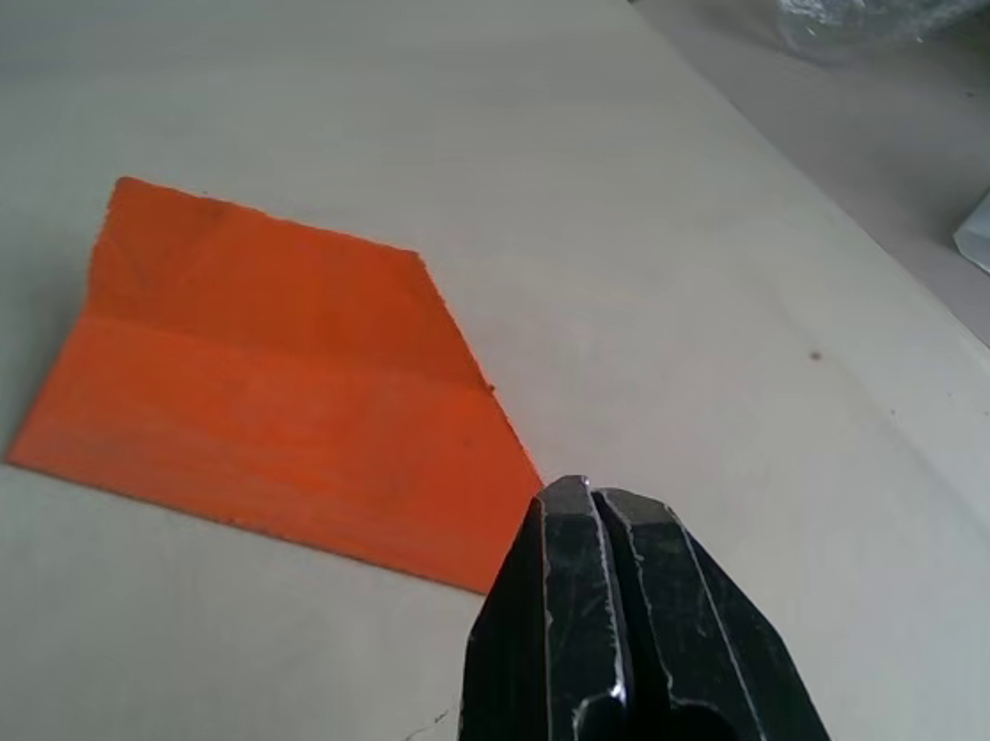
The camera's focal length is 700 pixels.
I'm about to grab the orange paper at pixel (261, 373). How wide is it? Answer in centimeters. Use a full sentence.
The breadth of the orange paper at pixel (261, 373) is about 7.4 cm.
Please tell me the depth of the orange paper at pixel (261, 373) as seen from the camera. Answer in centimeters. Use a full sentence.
The z-distance from the camera to the orange paper at pixel (261, 373) is 17.6 cm.
